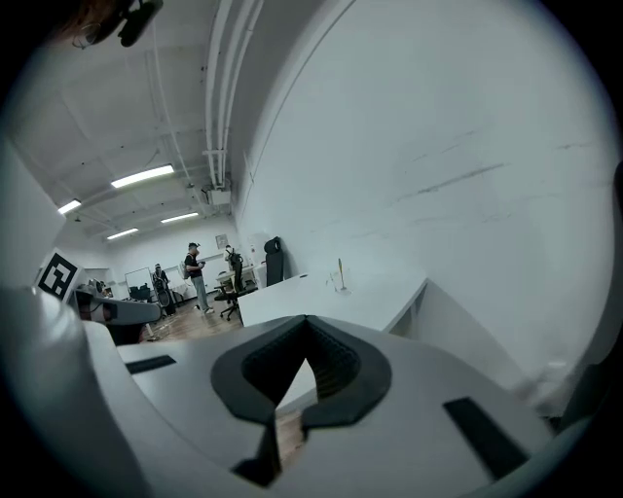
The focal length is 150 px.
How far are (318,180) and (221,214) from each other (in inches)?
234.97

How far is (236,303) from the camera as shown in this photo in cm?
281.7

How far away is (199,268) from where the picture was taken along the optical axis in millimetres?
3260

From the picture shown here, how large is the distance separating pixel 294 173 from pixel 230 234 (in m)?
5.51

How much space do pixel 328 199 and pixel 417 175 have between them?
1.641 ft

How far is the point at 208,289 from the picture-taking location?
4.97 metres

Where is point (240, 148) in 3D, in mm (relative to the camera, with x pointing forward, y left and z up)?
(2385, 1341, 1874)

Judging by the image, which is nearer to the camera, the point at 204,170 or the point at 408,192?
the point at 408,192

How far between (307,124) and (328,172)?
0.39 m

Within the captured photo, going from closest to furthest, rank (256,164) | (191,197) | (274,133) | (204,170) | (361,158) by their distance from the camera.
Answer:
(361,158)
(274,133)
(256,164)
(204,170)
(191,197)

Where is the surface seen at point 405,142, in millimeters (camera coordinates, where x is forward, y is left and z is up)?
(405, -337, 365)

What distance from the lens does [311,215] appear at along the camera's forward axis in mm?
1039

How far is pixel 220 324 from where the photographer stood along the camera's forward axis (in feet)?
7.74

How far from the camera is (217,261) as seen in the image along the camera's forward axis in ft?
17.14

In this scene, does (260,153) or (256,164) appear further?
(256,164)

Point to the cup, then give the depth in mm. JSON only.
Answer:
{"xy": [341, 284], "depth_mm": 556}

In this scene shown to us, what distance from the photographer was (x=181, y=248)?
4.49 meters

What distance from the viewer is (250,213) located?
2768 mm
